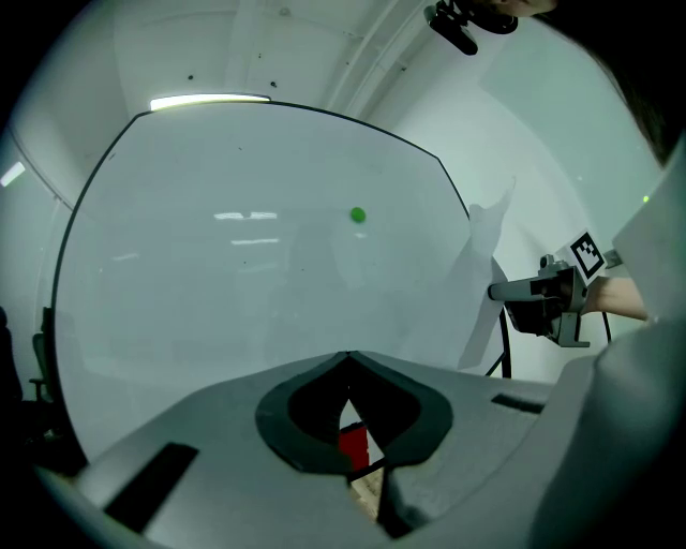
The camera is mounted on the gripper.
So which is further, the spot at <287, 171> or the spot at <273, 336>? Answer: spot at <287, 171>
Estimate how far from the lens the spot at <403, 281> is. I need it in m. Number only. Answer: 0.306
depth from camera for the spot at <243, 278>
I need it in m. Number only. Answer: 0.201
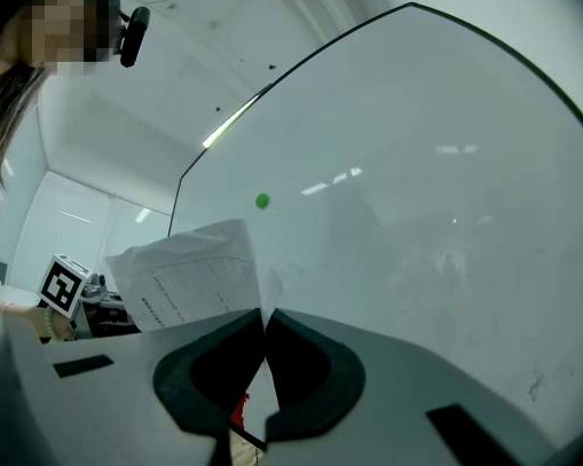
So which is further, the spot at <266, 135> or the spot at <142, 99>? Answer: spot at <142, 99>
Estimate how far from the lens the spot at <143, 224> is. I need it in m. Number only. Answer: 2.272
depth from camera for the spot at <261, 237>
I need it in m. Number only. Answer: 0.311
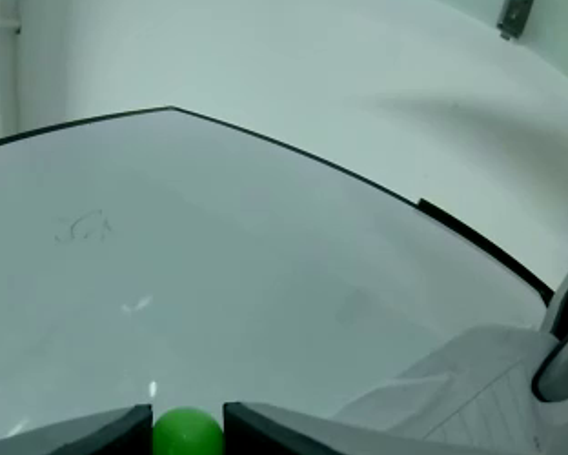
So which is further, the spot at <26, 401> or the spot at <228, 313>? Answer: spot at <228, 313>
Estimate how far from the lens the spot at <219, 388> is. I need it in m. Number only. Answer: 0.120
depth from camera for the spot at <11, 401>
I need it in m. Number only. Answer: 0.064
